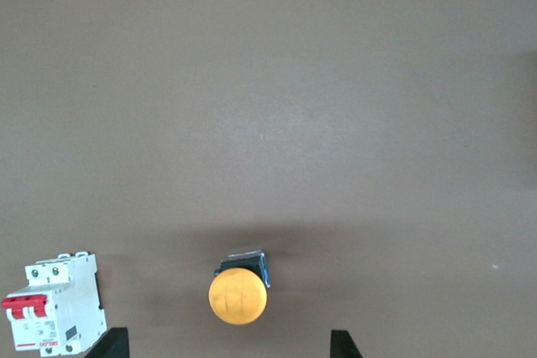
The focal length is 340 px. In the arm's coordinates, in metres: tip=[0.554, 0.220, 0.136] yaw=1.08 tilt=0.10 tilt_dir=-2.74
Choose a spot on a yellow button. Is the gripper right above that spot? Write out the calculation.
Yellow button: pixel (237, 294)
Where the gripper would land: (246, 297)
Error right in the image ≈ -0.005 m
Error up in the image ≈ 0.002 m
Image right, in the arm's axes = (cos(yaw), sin(yaw)) = (cos(1.08), sin(1.08)) = (0.471, 0.882)
Image up, in the arm's axes = (-sin(yaw), cos(yaw)) = (-0.882, 0.471)
Move = error right × image right + error up × image up = -0.005 × (0.471, 0.882) + 0.002 × (-0.882, 0.471) = (-0.004, -0.003) m
Goal = tip + move = (0.554, 0.220) + (-0.004, -0.003) = (0.550, 0.217) m
Length of the move = √((-0.004)² + (-0.003)²) = 0.005 m
Lined up (within 0.02 m)? 0.005 < 0.02, so yes
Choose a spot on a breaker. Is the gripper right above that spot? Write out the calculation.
Breaker: pixel (54, 303)
Where the gripper would land: (246, 297)
Error right in the image ≈ -0.145 m
Error up in the image ≈ -0.009 m
Image right, in the arm's axes = (cos(yaw), sin(yaw)) = (cos(1.08), sin(1.08)) = (0.471, 0.882)
Image up, in the arm's axes = (-sin(yaw), cos(yaw)) = (-0.882, 0.471)
Move = error right × image right + error up × image up = -0.145 × (0.471, 0.882) + (-0.009) × (-0.882, 0.471) = (-0.060, -0.132) m
Goal = tip + move = (0.554, 0.220) + (-0.060, -0.132) = (0.494, 0.088) m
Length of the move = √((-0.060)² + (-0.132)²) = 0.145 m
Lined up (within 0.02 m)? 0.145 ≥ 0.02, so no
